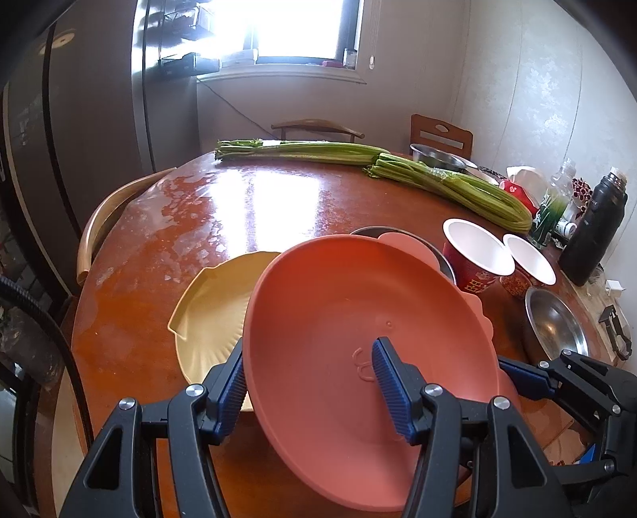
Of the spot at (x=490, y=193) and the spot at (x=274, y=423), the one with the larger depth is the spot at (x=490, y=193).
The spot at (x=509, y=276) sits 26.8 cm from the camera.
In camera coordinates, the spot at (x=116, y=219) has a depth of 46.9 cm.
When the spot at (x=338, y=157) and the spot at (x=185, y=362) are compared by distance to the camera, the closer is the spot at (x=185, y=362).
